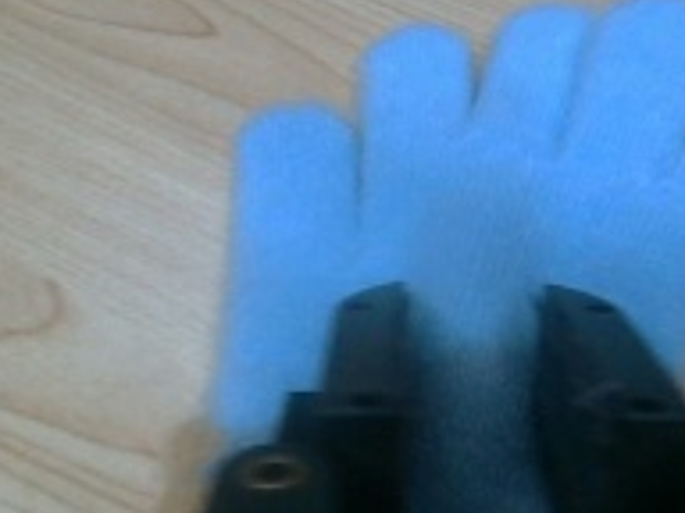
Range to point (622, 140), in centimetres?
Around 11.7 centimetres.

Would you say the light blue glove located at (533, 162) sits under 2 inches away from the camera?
No.

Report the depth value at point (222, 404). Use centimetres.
Around 10.1 centimetres.

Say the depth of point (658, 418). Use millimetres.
Around 70 millimetres.

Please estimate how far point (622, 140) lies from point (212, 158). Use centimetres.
Around 6.9 centimetres.

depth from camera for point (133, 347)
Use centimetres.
Around 12.1 centimetres.

